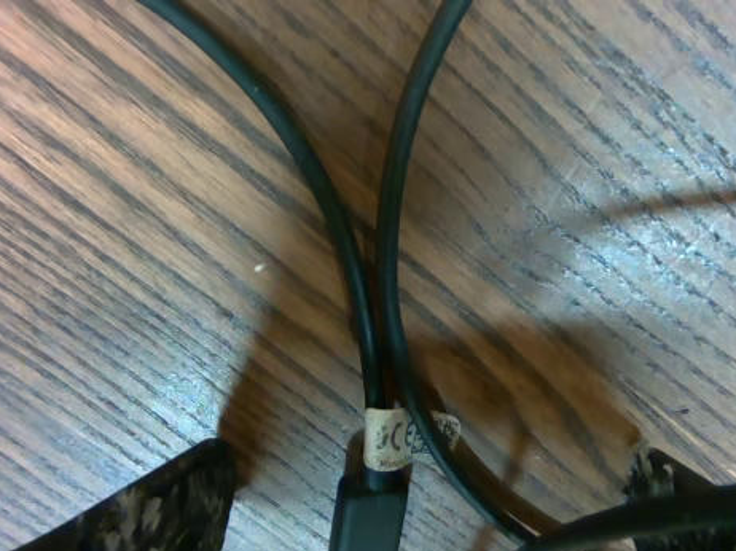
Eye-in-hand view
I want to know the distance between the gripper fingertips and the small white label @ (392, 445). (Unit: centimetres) Approximately 1.2 cm.
